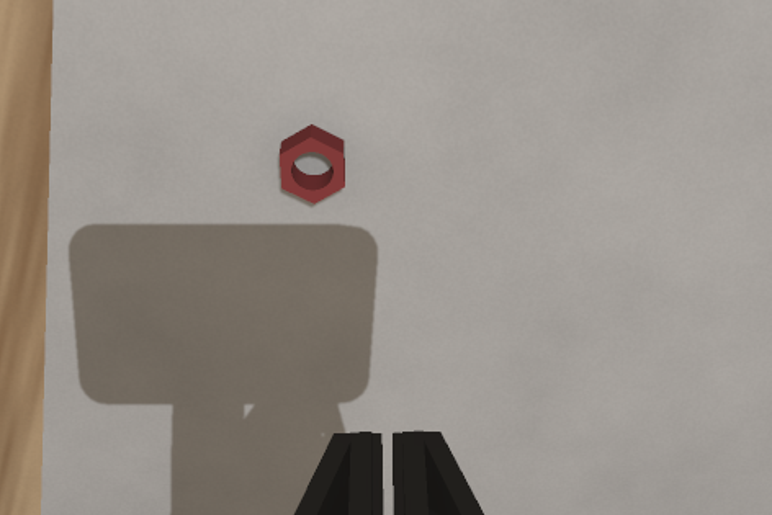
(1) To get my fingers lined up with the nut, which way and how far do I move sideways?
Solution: 1.5 cm left
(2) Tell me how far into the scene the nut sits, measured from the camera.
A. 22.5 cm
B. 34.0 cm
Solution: A
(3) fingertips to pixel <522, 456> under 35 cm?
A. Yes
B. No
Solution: A
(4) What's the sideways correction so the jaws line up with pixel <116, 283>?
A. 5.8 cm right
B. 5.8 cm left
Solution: B
